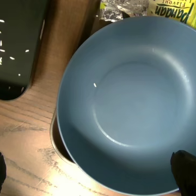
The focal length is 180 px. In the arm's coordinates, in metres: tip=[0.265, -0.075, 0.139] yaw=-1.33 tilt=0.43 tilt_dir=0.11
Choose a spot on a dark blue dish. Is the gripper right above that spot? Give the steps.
Dark blue dish: at (146, 98)
Where the gripper would land: (80, 121)
Offset right in the picture: about 0.090 m
Offset up in the picture: about 0.030 m
Picture right, in the arm's axes = (cos(yaw), sin(yaw)) = (cos(-1.33), sin(-1.33)) = (0.238, -0.971)
Picture up, in the arm's axes = (-sin(yaw), cos(yaw)) = (0.971, 0.238)
Move = offset right * picture right + offset up * picture up = 0.090 * (0.238, -0.971) + 0.030 * (0.971, 0.238) = (0.051, -0.080) m
Goal = tip + move = (0.265, -0.075) + (0.051, -0.080) = (0.316, -0.155) m
Distance to move = sqrt(0.051^2 + (-0.080)^2) = 0.095 m
Lined up (within 0.02 m)? 0.095 >= 0.02, so no
